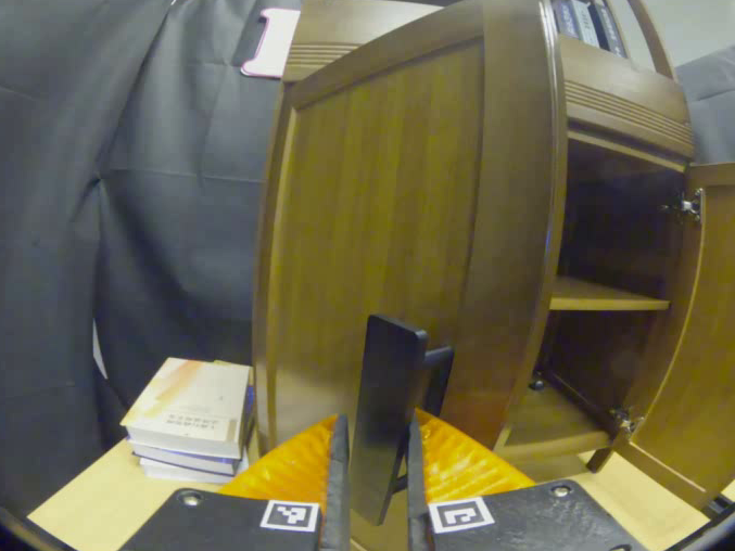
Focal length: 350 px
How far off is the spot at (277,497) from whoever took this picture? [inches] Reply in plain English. Around 3.0 in.
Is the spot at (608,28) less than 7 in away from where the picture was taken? No
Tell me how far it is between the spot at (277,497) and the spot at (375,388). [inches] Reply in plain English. I get 2.5 in.
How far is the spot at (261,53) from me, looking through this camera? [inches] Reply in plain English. Somewhere near 34.5 in.
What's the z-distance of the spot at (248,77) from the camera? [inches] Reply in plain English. Around 34.4 in.
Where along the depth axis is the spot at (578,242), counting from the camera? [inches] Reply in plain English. Estimated at 26.9 in.
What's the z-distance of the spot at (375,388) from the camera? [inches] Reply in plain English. Close to 5.1 in.
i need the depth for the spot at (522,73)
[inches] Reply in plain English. Estimated at 4.4 in.
